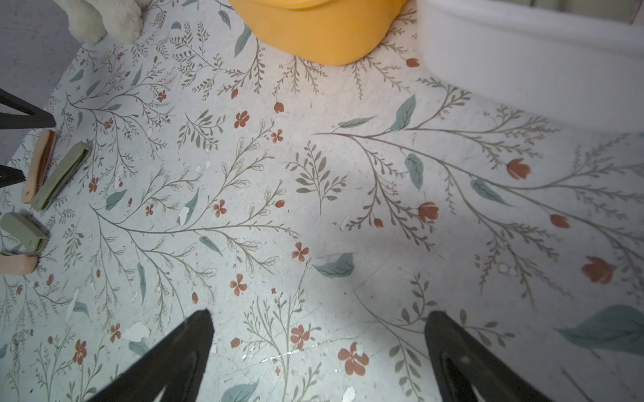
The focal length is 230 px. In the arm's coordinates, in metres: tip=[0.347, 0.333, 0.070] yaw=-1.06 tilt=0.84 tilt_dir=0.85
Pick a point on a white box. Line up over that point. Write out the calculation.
White box: pixel (523, 53)
Going straight down, the gripper lands at: (348, 309)
Error right in the picture ≈ 0.093 m
Error up in the picture ≈ 0.105 m
Picture right, in the arm's axes = (cos(yaw), sin(yaw)) = (cos(-1.06), sin(-1.06)) = (0.489, -0.872)
Picture up, in the arm's axes = (-sin(yaw), cos(yaw)) = (0.872, 0.489)
Move = error right × picture right + error up × picture up = 0.093 × (0.489, -0.872) + 0.105 × (0.872, 0.489) = (0.137, -0.030) m
Goal = tip + move = (0.347, 0.333) + (0.137, -0.030) = (0.484, 0.303) m
Length of the move = √(0.137² + (-0.030)²) = 0.140 m
Lined up before moving (within 0.02 m)? 0.140 ≥ 0.02, so no
